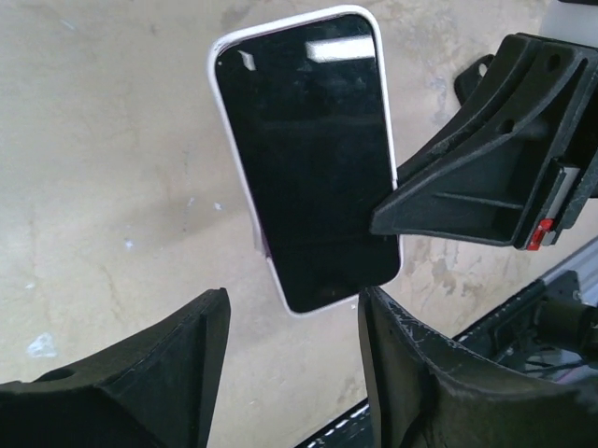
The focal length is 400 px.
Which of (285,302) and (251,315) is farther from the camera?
(251,315)

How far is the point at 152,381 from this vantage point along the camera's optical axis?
8.0 cm

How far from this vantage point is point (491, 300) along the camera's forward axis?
49.0 centimetres

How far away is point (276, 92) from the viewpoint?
0.165m

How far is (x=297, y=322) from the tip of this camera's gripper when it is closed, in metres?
0.221

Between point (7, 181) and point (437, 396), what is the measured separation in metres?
0.287

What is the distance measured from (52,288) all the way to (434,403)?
27.8 cm

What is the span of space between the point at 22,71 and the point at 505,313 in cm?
54.0

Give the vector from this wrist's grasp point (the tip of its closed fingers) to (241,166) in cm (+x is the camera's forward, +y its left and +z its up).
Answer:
(2.9, 2.4, 5.1)

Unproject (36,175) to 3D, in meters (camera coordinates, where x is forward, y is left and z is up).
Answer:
(0.264, 0.169, 0.031)

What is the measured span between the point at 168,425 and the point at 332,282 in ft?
0.449

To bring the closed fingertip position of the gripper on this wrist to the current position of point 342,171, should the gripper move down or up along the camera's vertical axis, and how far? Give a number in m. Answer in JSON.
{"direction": "up", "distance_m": 0.051}

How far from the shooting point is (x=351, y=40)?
6.36 inches

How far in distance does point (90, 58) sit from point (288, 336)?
10.30 inches

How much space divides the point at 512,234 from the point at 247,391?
0.246 metres

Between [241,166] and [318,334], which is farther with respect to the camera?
[318,334]

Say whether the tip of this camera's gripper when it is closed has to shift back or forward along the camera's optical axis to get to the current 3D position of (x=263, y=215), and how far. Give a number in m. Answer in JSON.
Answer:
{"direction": "forward", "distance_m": 0.043}

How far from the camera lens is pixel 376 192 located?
19.9 centimetres

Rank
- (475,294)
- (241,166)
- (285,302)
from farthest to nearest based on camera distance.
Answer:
(475,294), (285,302), (241,166)

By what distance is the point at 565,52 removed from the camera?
0.169m

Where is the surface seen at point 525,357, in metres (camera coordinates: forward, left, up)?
(0.508, -0.297, -0.174)

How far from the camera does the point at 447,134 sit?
20.9 centimetres

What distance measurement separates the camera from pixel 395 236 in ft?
0.702

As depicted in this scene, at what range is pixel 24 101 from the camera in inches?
10.23

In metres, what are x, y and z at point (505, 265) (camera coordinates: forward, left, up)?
(0.500, -0.264, -0.053)

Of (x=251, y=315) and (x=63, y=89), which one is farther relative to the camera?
(x=251, y=315)

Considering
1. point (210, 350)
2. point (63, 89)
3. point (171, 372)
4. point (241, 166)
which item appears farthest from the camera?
point (63, 89)
